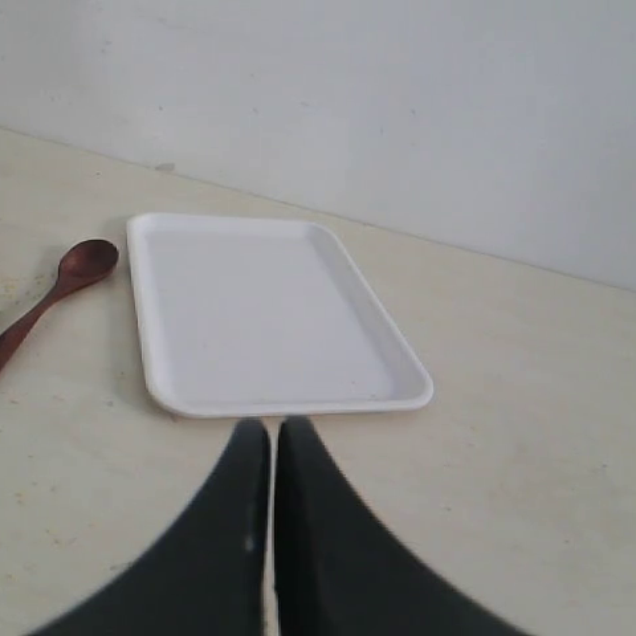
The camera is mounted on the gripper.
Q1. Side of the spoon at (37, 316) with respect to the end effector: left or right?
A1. Left

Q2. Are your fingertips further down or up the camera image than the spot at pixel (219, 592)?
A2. Up

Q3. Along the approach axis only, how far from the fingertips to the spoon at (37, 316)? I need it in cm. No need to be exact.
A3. 30 cm

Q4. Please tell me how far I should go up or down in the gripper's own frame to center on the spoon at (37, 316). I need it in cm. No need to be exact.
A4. Down by 10 cm

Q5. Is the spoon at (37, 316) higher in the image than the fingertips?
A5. Yes

